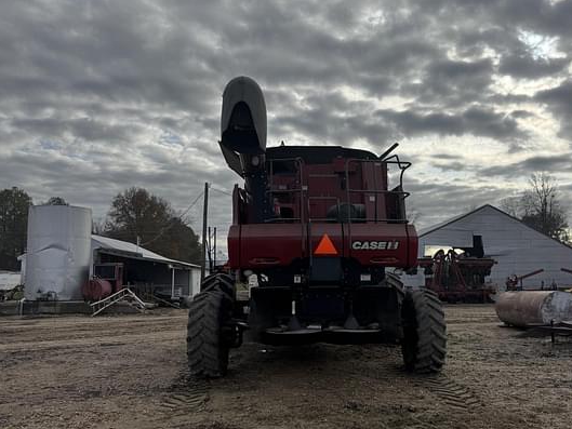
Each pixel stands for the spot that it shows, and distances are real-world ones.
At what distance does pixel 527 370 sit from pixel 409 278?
91.1ft

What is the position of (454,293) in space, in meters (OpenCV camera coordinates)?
(9.23, 4.32, 28.46)

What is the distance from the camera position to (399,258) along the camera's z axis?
6.41 m

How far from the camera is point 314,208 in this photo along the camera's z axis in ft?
26.0

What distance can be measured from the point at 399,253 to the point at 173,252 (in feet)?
206

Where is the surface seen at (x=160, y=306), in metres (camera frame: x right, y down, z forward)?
(-6.97, 5.12, 29.67)

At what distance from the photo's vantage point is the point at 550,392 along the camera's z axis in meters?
5.96

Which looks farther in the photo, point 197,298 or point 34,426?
point 197,298

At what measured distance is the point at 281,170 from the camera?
8194 millimetres

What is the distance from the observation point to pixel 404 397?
222 inches

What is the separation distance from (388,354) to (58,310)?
19066 mm

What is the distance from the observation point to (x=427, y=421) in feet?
15.4

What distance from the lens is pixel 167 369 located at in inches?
315

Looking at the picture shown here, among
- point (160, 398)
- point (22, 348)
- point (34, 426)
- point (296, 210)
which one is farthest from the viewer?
point (22, 348)

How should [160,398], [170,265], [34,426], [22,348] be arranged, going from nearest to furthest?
1. [34,426]
2. [160,398]
3. [22,348]
4. [170,265]

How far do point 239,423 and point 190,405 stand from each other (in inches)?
34.7

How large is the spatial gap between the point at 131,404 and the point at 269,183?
3552mm

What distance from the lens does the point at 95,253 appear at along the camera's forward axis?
91.8 feet

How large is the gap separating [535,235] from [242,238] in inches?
1414

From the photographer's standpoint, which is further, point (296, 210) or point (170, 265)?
point (170, 265)

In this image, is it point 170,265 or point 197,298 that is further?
point 170,265

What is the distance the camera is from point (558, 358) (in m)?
8.66

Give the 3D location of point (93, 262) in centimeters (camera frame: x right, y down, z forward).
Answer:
(-991, 246, 2768)
